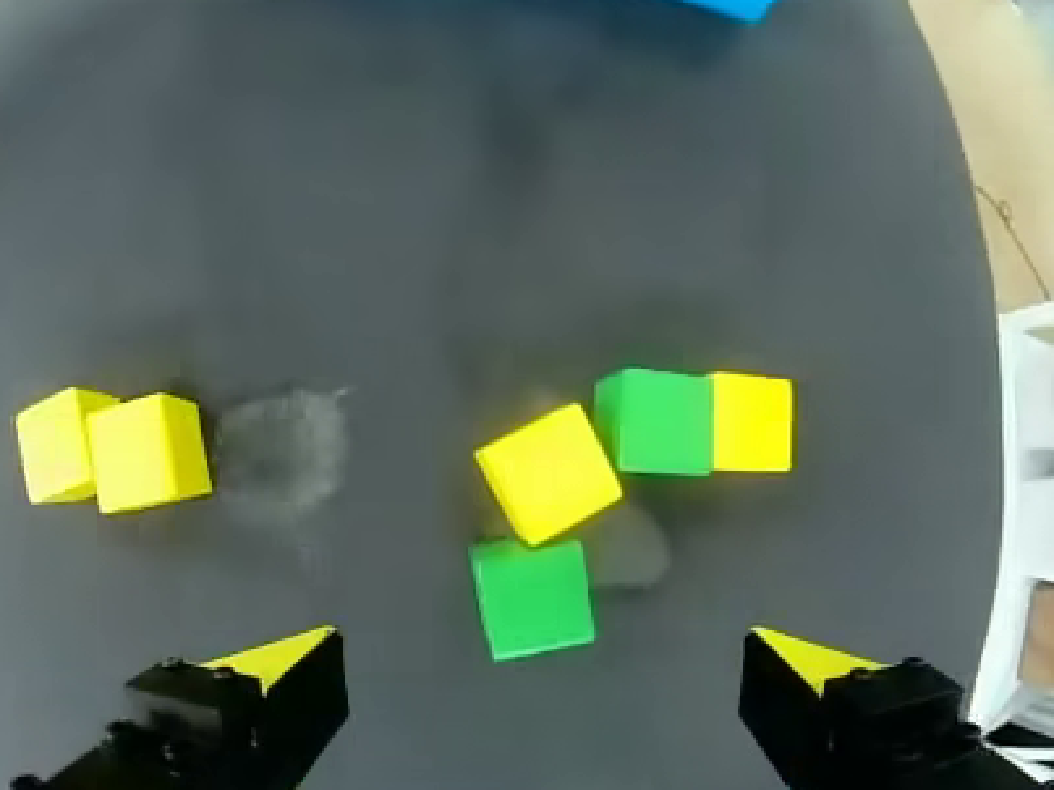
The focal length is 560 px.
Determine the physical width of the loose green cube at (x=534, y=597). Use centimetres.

3.0

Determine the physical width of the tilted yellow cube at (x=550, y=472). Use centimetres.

3.2

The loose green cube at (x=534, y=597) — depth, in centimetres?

14.5

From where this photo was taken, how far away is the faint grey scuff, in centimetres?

15.9

